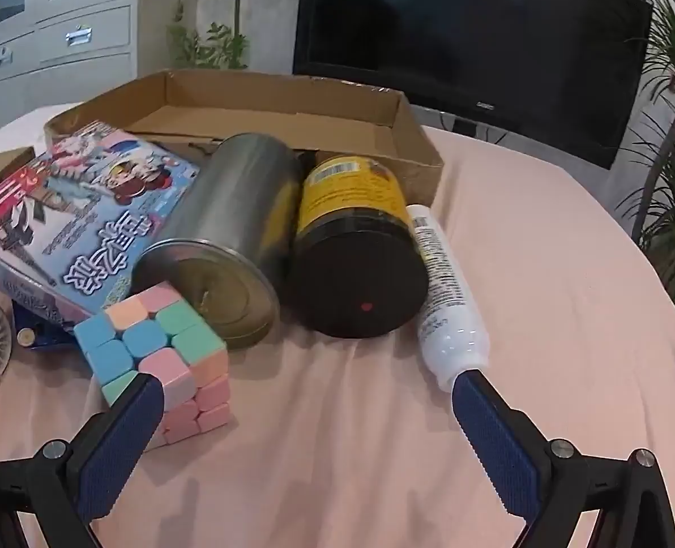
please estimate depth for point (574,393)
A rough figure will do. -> approx. 23 cm
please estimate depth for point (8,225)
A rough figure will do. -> approx. 15 cm
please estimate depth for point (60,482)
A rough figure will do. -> approx. 5 cm
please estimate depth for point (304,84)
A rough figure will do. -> approx. 55 cm
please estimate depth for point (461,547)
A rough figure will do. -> approx. 14 cm
